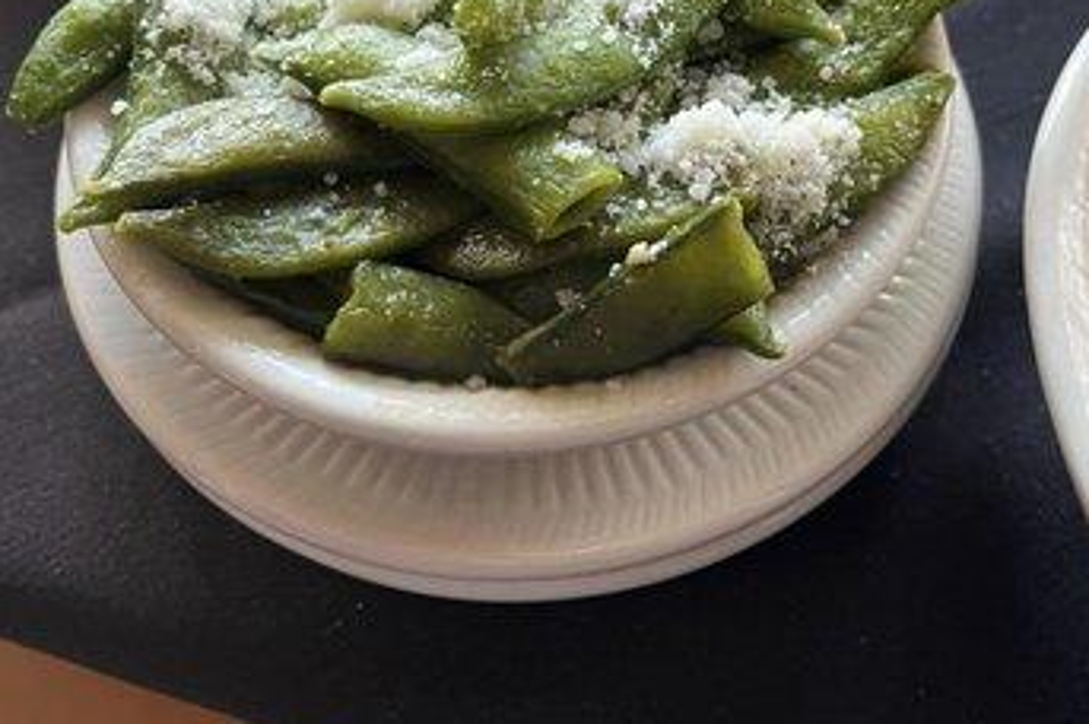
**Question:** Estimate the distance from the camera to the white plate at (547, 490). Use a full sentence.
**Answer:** The white plate at (547, 490) lies at roughly 0.424 meters from the camera.

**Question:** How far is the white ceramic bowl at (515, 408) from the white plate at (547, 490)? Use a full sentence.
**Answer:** Measured point to point, the white ceramic bowl at (515, 408) and the white plate at (547, 490) are 0.031 meters apart.

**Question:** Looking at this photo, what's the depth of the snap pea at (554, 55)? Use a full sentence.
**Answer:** Measured from the camera, the snap pea at (554, 55) is 0.421 meters away.

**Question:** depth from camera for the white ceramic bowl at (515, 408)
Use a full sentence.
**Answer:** The z-distance from the camera to the white ceramic bowl at (515, 408) is 0.398 meters.

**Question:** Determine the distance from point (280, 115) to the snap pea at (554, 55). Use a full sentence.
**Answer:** The distance from point (280, 115) to the snap pea at (554, 55) is 0.045 meters.

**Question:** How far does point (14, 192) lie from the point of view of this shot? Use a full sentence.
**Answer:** The image puts point (14, 192) at a depth of 0.505 meters.

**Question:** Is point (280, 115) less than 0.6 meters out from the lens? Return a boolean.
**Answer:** true

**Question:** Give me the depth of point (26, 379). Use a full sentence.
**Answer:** The z-distance from the camera to point (26, 379) is 0.471 meters.

